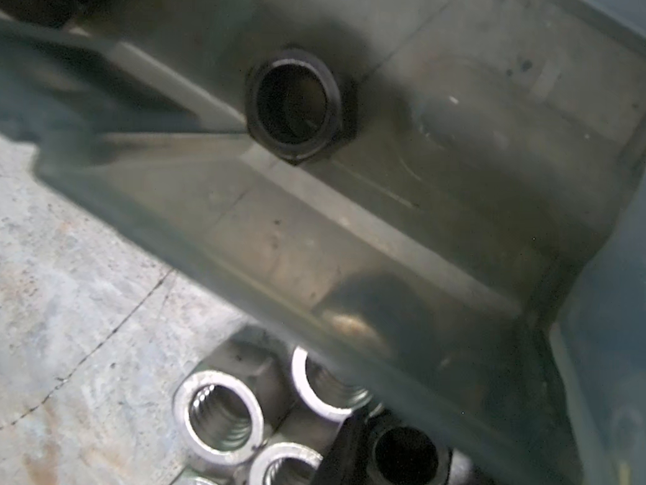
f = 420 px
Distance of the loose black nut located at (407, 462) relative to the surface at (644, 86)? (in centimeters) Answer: 9.4
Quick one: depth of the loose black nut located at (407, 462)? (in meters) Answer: 0.101
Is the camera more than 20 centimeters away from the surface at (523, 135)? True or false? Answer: false
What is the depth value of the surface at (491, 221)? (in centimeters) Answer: 8.9
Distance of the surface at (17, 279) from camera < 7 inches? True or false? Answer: true
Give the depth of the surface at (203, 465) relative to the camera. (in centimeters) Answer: 12.4
